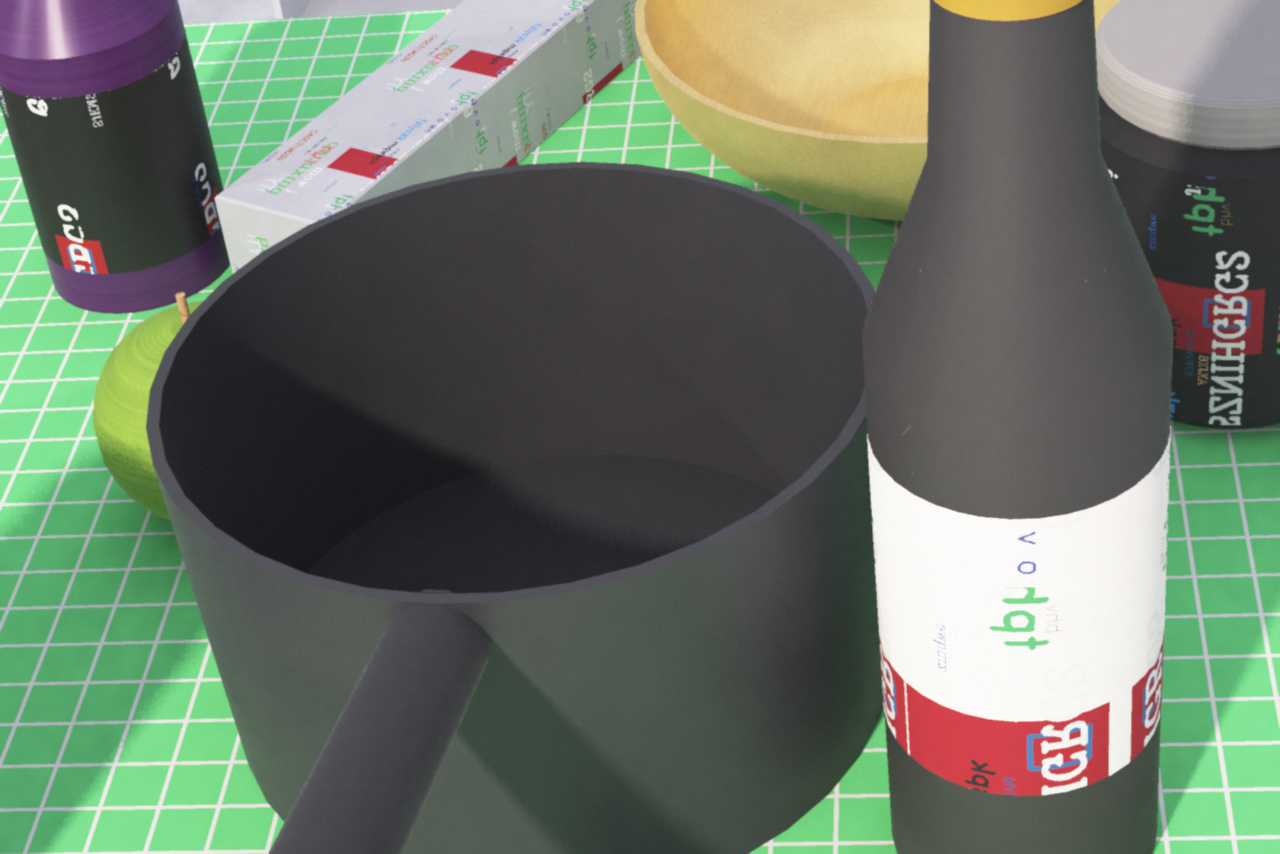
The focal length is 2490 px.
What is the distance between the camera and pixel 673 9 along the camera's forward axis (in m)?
0.811

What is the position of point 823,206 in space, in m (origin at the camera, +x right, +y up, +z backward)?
(0.055, 0.066, -0.748)

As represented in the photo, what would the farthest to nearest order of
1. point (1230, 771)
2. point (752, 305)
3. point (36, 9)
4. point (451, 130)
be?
point (451, 130), point (36, 9), point (752, 305), point (1230, 771)

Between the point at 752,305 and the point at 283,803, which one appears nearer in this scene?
the point at 283,803

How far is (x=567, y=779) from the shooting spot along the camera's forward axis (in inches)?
21.12

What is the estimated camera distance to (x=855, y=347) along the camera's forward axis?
59.4 cm

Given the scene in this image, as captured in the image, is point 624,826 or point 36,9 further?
point 36,9

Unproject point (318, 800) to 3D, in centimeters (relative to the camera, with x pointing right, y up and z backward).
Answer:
(-5.8, -6.7, -44.6)

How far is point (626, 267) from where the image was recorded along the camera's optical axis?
2.129 feet

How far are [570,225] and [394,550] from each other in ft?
0.326

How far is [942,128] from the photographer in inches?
17.70

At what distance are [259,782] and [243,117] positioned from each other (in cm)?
33.5

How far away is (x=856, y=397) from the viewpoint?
1.980 ft

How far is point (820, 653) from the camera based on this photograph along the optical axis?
0.554 m

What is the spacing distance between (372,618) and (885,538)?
106 millimetres

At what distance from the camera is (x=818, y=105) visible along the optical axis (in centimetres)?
82.5

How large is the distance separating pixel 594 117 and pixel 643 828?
13.84 inches

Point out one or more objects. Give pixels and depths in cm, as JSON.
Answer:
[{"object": "box", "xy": [436, 112], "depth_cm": 78.7}]
